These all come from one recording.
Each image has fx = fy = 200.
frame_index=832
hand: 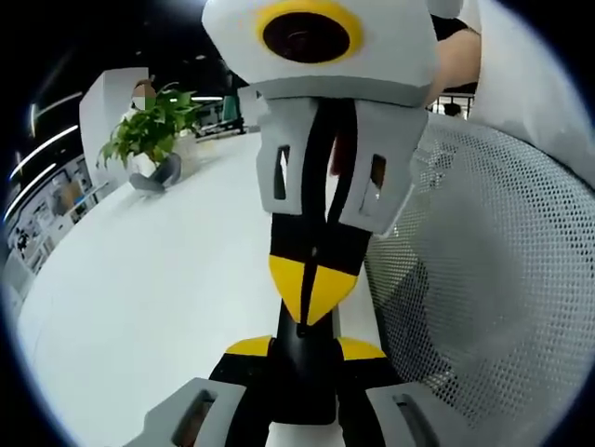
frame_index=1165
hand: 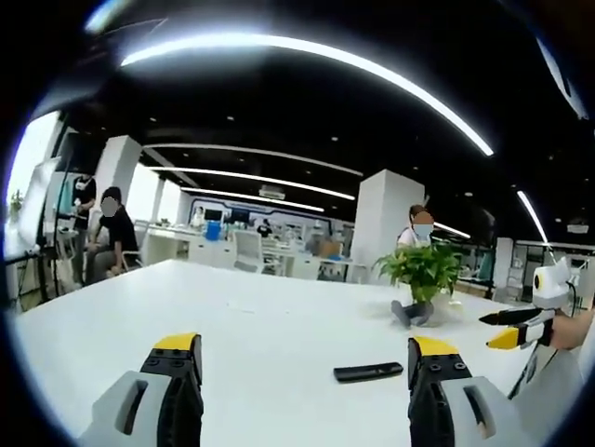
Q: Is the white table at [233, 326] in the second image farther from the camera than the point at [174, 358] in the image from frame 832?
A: Yes
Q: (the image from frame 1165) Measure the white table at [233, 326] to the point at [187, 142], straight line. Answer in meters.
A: 3.841 meters
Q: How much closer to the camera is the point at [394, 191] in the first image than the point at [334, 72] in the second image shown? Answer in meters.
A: 1.323 meters
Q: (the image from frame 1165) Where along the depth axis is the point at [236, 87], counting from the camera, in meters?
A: 1.665 meters
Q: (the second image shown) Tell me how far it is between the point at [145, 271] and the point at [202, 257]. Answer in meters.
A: 1.985 meters
